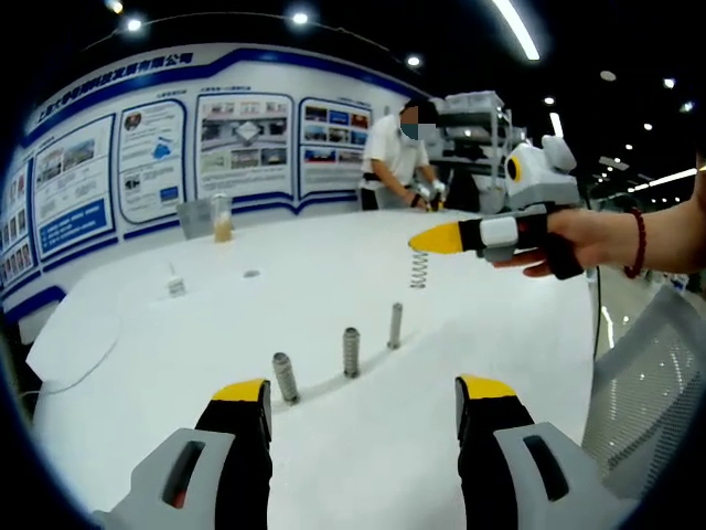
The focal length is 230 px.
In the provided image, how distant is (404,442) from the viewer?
15.2 centimetres

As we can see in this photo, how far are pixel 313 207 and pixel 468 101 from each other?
2.066m

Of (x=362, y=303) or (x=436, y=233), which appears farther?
(x=362, y=303)

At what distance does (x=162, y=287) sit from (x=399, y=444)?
1.790 ft

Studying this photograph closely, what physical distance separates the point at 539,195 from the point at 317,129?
2.459 metres

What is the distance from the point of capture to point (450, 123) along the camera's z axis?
2.254 meters

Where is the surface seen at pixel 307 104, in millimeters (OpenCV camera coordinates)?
(-526, -1695, 1908)

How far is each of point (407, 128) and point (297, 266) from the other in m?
1.230

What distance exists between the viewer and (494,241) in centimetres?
16.8

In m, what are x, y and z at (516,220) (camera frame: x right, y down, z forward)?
(0.134, -0.043, 0.163)

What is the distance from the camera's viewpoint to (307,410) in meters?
0.183

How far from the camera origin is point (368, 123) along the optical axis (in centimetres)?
242.6

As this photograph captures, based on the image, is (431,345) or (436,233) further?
(431,345)

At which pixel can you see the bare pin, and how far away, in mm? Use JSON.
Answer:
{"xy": [395, 326], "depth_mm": 259}

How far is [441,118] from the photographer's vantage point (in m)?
2.133

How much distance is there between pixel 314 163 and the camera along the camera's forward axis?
222.5 cm

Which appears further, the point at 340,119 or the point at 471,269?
the point at 340,119

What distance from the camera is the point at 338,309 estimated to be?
352 millimetres
